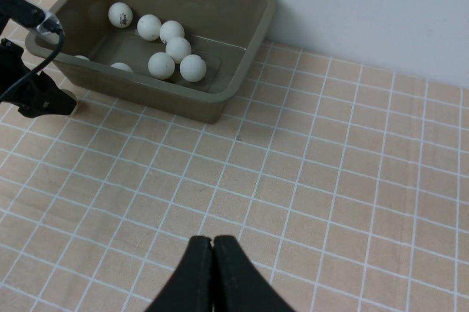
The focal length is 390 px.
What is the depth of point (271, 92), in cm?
59.0
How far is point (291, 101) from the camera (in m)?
0.579
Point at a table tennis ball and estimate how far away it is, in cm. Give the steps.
Pixel: (161, 62)
Opposite edges: (151, 56), (171, 75)
Size in the image = √((171 − 151)² + (75 − 56)²) = 28 px
Real size ≈ 4.0 cm
Distance = focal length × real size ÷ size in the image = 390 × 4.0 ÷ 28 = 55.7 cm
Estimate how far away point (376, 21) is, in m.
0.556
